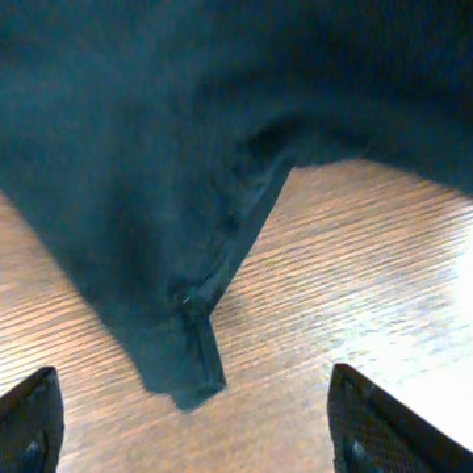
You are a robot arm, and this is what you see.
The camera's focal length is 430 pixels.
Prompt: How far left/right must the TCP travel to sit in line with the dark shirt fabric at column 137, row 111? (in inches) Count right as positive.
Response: -0.7

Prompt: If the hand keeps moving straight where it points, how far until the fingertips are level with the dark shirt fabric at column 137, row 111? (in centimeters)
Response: 6.8

